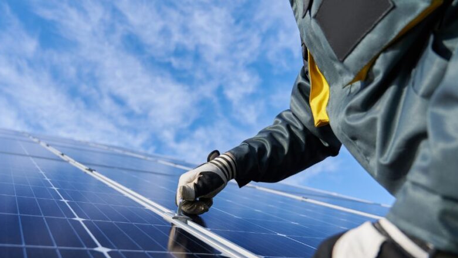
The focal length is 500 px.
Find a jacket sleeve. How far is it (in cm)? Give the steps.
Position in the image: (285, 141)
Endpoints: (240, 185), (312, 117)
Size in the image = sqrt((312 - 240)**2 + (185 - 117)**2) = 99 px
Physical size ~ 21.3 cm
Depth = focal length * physical size / size in the image = 500 * 21.3 / 99 = 107.6 cm
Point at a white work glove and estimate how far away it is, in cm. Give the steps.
Position in the image: (204, 183)
Endpoints: (180, 208), (231, 154)
Size in the image = sqrt((231 - 180)**2 + (208 - 154)**2) = 74 px
Physical size ~ 15.3 cm
Depth = focal length * physical size / size in the image = 500 * 15.3 / 74 = 103.4 cm
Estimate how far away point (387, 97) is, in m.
0.672
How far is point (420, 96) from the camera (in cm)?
61.0
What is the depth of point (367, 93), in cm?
69.8
